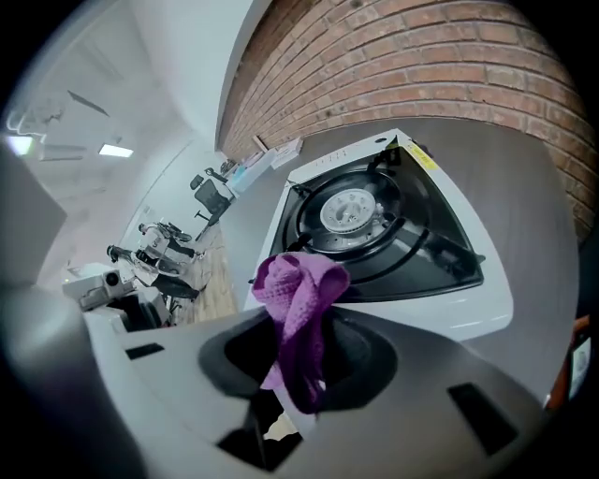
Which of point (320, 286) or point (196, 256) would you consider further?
point (196, 256)

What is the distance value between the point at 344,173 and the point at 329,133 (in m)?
0.64

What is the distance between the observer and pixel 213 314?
1572 mm

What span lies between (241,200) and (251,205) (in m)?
0.18

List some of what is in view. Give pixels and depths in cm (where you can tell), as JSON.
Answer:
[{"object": "purple cloth", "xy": [298, 285], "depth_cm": 8.7}, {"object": "brick wall", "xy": [421, 66]}, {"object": "portable stove", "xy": [473, 295]}]

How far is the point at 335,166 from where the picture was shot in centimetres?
23.2

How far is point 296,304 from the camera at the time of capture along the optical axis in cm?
7.8

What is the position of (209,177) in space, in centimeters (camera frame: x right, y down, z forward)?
(-202.6, -136.5, 279.4)

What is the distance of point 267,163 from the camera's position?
52.67 inches

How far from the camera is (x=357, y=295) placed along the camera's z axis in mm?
104

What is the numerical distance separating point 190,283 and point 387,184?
3657 millimetres

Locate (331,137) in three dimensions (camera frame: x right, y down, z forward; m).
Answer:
(0.164, -0.480, 0.588)

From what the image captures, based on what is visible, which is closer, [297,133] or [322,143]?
[322,143]

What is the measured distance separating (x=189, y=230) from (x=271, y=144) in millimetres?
4005

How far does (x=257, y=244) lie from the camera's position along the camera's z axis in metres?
0.39

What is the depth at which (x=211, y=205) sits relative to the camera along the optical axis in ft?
8.55

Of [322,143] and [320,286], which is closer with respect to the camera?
[320,286]

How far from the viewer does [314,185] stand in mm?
226
